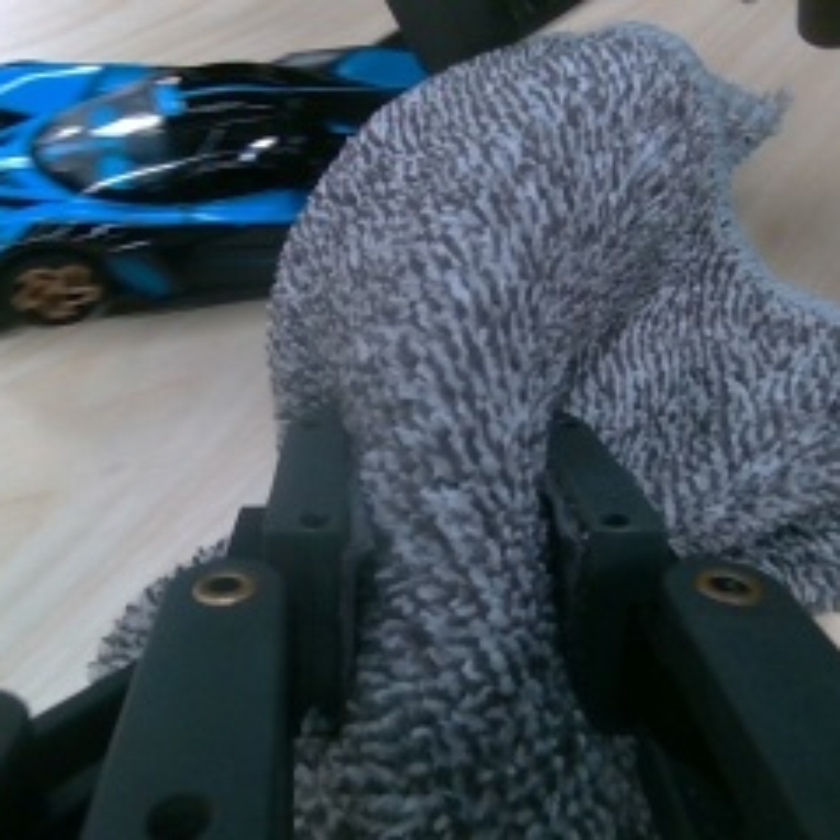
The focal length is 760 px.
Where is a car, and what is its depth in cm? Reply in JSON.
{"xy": [106, 183], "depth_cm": 16.6}
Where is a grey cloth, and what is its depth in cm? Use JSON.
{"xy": [523, 278], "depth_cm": 8.8}
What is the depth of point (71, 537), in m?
0.148
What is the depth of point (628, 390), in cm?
9.9
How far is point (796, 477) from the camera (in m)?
0.094
